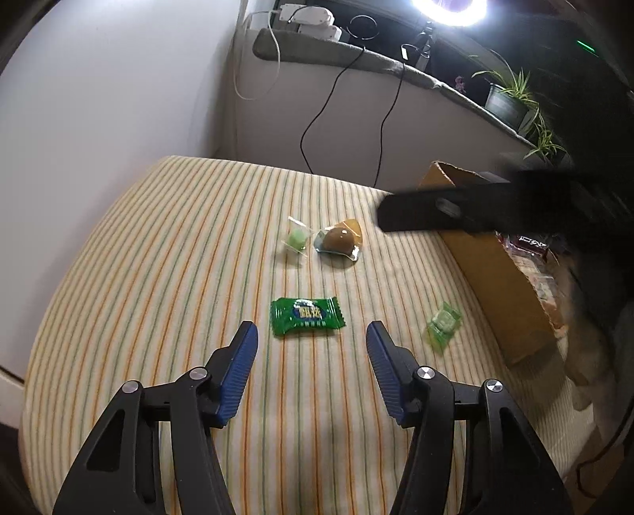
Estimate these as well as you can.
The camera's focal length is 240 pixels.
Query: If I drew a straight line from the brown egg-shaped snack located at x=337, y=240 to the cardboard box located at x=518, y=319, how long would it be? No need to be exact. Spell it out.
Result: eighteen centimetres
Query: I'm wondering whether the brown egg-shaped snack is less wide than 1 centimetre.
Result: no
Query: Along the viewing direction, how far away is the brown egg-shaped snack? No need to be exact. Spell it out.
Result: twenty centimetres
